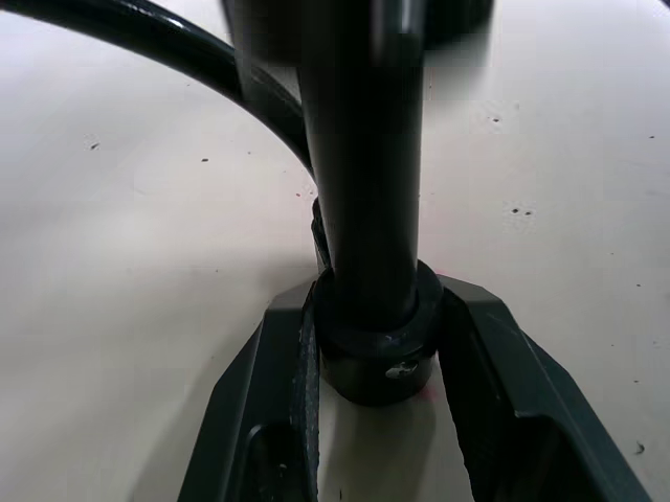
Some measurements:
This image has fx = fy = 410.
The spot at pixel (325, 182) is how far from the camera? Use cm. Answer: 6.2 cm
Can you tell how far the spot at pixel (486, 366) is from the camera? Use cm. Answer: 6.4 cm
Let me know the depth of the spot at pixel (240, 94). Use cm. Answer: 7.6 cm
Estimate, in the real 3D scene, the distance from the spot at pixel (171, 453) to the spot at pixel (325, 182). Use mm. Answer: 69 mm
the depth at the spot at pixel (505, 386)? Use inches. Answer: 2.4 in
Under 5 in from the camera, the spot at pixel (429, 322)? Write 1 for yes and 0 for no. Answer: 1
